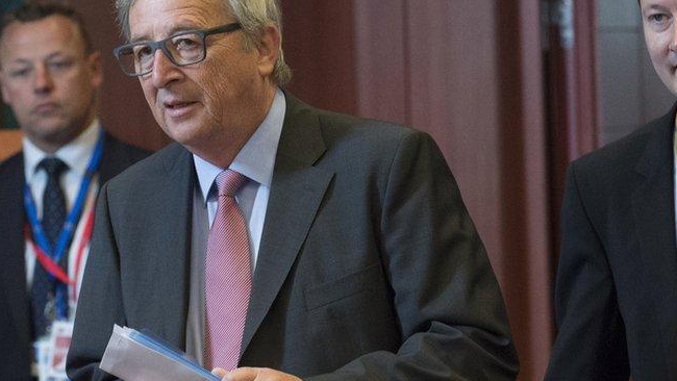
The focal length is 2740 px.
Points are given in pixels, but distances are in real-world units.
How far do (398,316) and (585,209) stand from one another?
1.96 feet

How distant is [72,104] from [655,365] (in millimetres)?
3437

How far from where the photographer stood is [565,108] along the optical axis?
8.24 meters

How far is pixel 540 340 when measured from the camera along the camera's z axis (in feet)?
27.5

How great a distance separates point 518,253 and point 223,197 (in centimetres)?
376

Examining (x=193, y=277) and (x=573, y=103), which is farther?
(x=573, y=103)

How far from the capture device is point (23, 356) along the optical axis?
730 centimetres

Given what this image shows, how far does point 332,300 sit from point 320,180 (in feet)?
0.88

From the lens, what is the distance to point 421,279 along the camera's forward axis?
176 inches

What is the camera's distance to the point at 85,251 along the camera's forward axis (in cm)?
740

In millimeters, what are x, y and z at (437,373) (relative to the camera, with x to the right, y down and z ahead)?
(157, 289, 4327)

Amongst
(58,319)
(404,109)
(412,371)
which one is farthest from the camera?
(404,109)

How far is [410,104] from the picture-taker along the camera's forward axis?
8.85 m

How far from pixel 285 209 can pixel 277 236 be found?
7cm

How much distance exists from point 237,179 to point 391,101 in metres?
4.19

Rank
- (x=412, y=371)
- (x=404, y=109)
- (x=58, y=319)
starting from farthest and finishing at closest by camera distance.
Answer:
(x=404, y=109) > (x=58, y=319) > (x=412, y=371)

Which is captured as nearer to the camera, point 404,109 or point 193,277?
point 193,277

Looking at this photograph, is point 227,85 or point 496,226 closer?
point 227,85

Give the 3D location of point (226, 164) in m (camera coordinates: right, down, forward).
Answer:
(-0.20, -0.05, 4.85)

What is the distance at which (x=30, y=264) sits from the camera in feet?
24.5

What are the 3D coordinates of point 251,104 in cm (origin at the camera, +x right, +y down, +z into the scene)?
(-15, -15, 483)

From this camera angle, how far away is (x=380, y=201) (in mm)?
4656

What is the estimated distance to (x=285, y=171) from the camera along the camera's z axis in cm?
477
